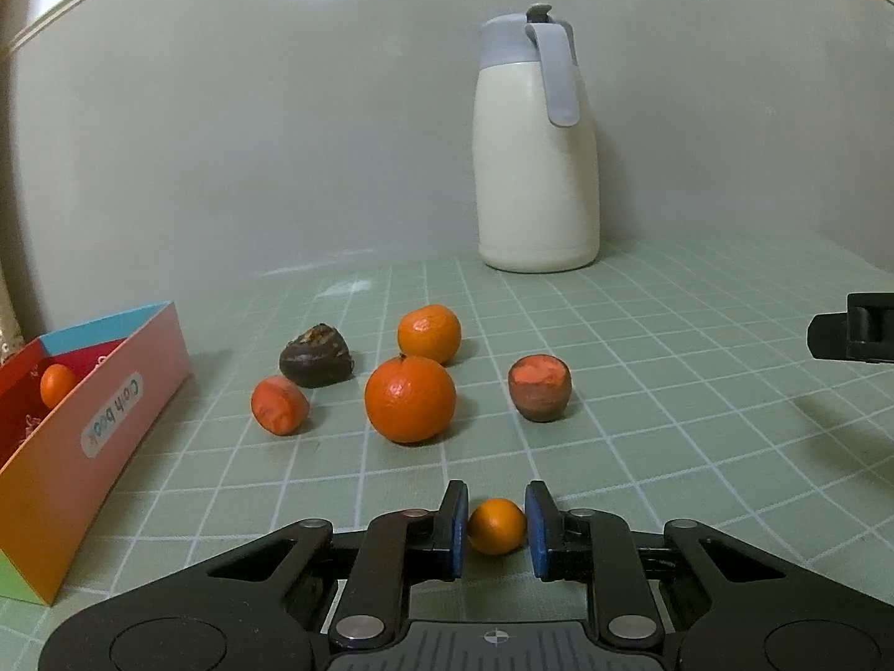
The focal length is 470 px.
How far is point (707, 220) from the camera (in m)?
0.563
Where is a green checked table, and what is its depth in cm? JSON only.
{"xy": [683, 423], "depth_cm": 20.9}
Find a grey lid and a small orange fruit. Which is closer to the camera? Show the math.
Grey lid: at (506, 43), depth ≈ 34.5 cm
Small orange fruit: at (495, 528), depth ≈ 14.1 cm
Comparison: 14.1 < 34.5
Closer to the camera: small orange fruit
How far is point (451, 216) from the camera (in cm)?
52.6
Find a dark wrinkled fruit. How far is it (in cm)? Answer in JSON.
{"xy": [315, 356], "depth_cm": 25.8}
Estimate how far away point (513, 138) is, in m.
0.379
